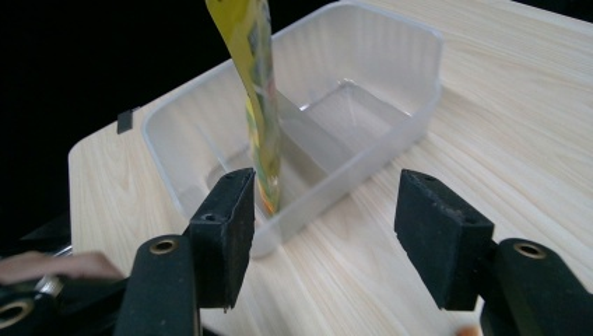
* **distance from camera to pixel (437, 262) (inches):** 3.1
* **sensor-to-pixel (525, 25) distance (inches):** 14.0
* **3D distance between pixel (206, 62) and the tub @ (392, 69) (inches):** 27.6
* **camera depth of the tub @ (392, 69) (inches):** 11.9
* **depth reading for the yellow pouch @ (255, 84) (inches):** 5.9
